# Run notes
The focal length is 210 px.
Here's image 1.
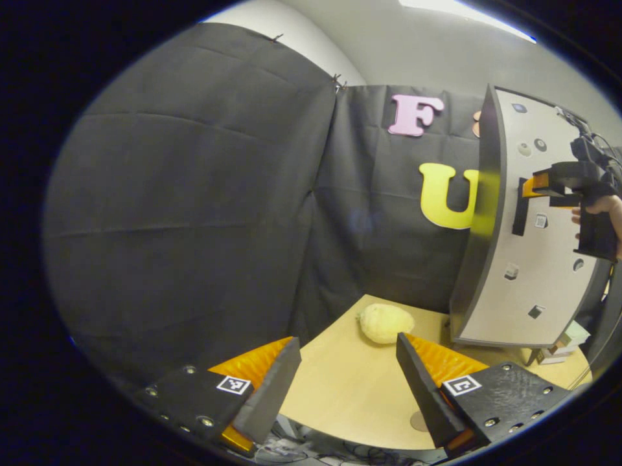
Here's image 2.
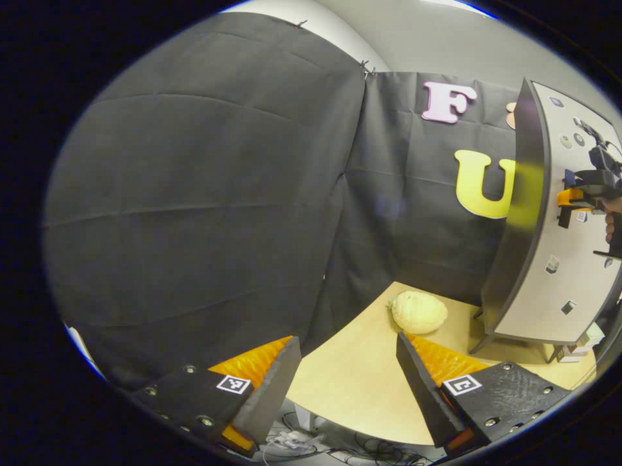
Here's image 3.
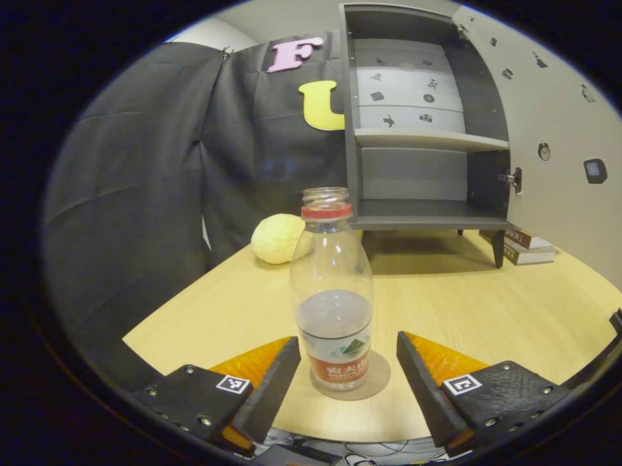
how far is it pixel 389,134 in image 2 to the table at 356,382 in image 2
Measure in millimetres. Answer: 1117 millimetres.
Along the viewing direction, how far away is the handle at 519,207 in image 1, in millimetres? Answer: 248 millimetres.
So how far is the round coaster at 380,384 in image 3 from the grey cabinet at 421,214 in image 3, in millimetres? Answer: 401 millimetres.
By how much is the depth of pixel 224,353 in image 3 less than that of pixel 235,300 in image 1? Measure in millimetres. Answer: 520 millimetres.
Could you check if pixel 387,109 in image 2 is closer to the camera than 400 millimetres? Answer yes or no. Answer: No.
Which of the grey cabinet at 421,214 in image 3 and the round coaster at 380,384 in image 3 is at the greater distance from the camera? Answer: The grey cabinet.
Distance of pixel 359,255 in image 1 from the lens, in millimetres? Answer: 959 millimetres.
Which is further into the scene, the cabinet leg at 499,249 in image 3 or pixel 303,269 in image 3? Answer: The cabinet leg at 499,249 in image 3.
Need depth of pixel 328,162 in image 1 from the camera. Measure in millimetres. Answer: 1015 millimetres.
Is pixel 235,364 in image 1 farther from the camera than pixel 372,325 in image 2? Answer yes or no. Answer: No.
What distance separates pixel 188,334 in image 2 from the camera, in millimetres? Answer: 579 millimetres.
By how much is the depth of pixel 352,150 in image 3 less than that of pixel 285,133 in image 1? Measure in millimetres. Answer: 496 millimetres.
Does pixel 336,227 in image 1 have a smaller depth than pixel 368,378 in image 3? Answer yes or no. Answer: No.
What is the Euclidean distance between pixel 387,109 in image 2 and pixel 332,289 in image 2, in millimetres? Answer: 1139 millimetres.
